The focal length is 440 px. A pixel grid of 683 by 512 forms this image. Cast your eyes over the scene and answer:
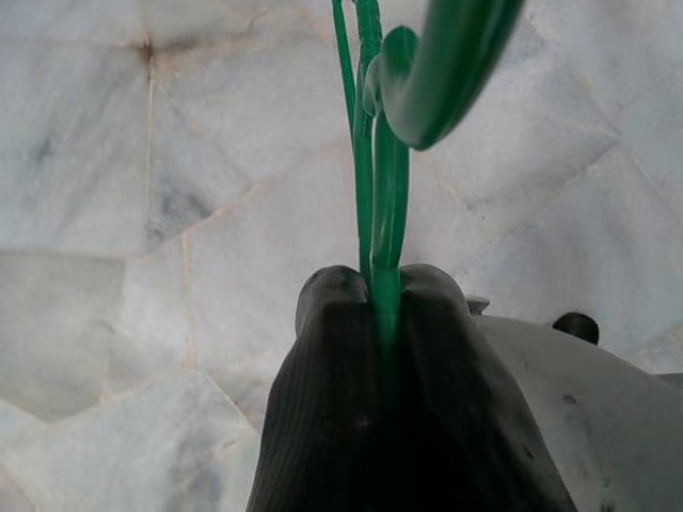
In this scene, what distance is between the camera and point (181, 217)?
65.9 centimetres

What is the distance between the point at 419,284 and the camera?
3.02 inches

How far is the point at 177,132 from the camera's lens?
65.6 centimetres

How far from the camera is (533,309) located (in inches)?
25.51

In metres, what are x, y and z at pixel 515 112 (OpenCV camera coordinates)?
(0.252, -0.213, 0.644)

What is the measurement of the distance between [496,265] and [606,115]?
276 millimetres

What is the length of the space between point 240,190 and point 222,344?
236 mm

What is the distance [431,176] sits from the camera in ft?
2.118

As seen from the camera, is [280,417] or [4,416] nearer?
[280,417]

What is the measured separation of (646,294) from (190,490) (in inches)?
29.85

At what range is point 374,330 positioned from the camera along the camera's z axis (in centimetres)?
6.9

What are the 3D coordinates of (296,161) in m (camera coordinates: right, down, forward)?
(-0.075, -0.141, 0.651)

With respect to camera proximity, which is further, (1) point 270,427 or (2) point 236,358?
(2) point 236,358

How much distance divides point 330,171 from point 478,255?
0.834 ft

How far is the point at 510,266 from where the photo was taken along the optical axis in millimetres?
646

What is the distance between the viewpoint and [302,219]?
65.4cm
